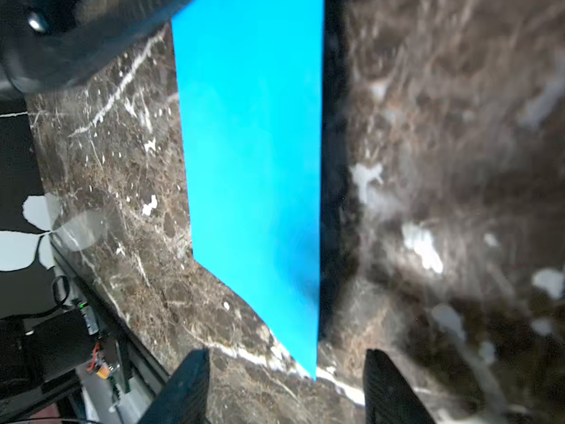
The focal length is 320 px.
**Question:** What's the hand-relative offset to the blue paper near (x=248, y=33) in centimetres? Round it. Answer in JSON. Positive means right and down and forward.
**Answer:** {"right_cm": -1, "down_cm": -8, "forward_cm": 7}

